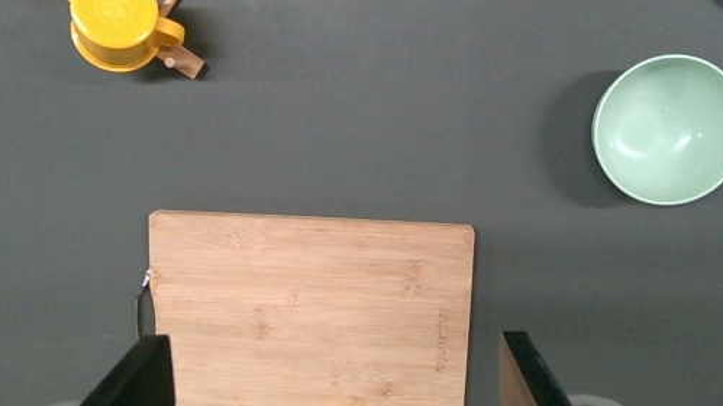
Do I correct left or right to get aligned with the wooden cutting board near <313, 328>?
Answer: left
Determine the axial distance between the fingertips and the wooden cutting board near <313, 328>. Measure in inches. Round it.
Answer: 16 in
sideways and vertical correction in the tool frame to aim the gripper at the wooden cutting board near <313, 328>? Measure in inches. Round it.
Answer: left 2 in; down 6 in
